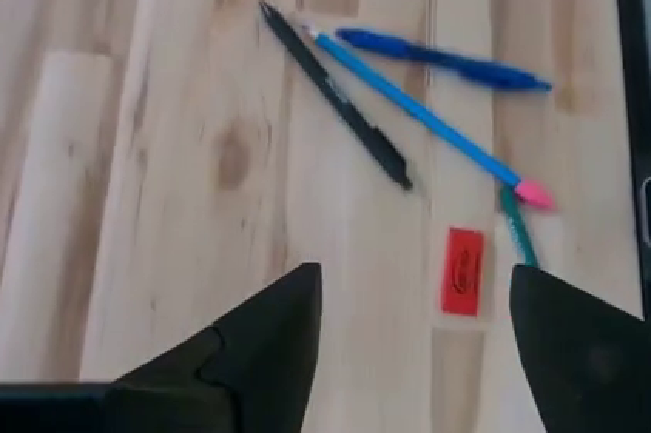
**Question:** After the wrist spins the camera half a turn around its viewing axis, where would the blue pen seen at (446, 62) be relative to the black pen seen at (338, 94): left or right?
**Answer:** left

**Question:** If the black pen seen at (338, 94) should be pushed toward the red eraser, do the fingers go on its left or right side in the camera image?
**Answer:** left

